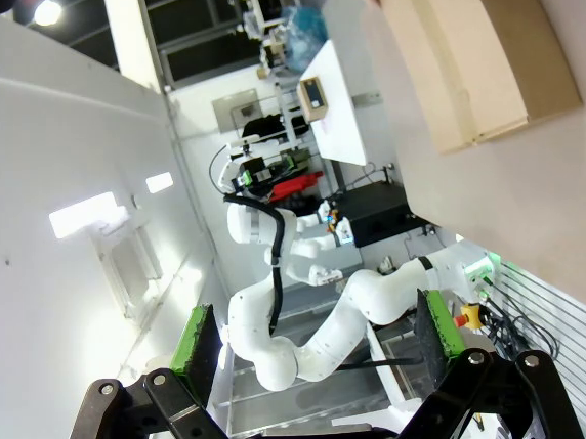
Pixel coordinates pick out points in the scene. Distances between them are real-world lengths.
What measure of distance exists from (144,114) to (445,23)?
466.6cm

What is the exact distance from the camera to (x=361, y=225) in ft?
9.139

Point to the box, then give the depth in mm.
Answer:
(484, 49), 373 mm

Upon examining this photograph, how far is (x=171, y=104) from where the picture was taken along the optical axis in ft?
17.913

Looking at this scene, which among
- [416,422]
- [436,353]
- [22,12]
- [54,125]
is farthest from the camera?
[22,12]

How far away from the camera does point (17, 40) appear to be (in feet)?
6.304

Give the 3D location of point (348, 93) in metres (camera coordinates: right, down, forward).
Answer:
(0.244, -0.554, 1.573)

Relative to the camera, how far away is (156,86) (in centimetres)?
512.5

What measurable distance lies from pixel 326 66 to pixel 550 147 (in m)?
1.455

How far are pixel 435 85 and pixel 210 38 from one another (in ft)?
18.803

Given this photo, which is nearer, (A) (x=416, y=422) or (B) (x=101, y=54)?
(A) (x=416, y=422)

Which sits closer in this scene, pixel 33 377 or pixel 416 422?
pixel 416 422

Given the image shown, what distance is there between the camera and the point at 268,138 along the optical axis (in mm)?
5545

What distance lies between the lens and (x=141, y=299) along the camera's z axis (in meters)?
3.001

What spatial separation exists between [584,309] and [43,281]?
2.374 meters

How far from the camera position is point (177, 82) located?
213.33 inches

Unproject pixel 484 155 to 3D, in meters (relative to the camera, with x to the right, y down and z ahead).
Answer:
(0.348, -0.118, 0.616)

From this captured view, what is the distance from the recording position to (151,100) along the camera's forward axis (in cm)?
484.0
